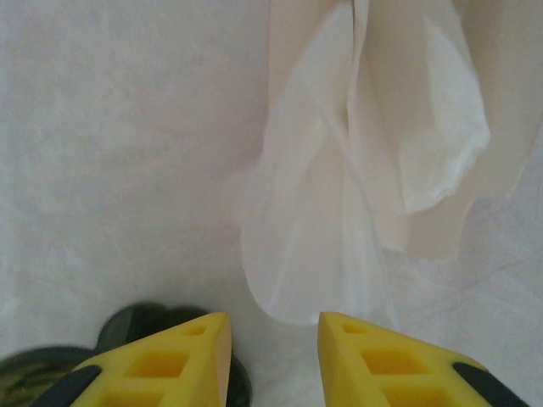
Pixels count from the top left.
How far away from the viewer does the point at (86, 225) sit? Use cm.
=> Roughly 19.5 cm from the viewpoint.
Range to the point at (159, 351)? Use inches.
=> About 2.8 in from the camera.
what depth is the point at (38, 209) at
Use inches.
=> The depth is 7.8 in.
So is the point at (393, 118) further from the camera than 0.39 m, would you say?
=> Nope
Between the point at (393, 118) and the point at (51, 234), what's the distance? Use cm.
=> Straight line: 20.4 cm.
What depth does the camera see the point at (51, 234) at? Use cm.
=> Looks like 19.8 cm.
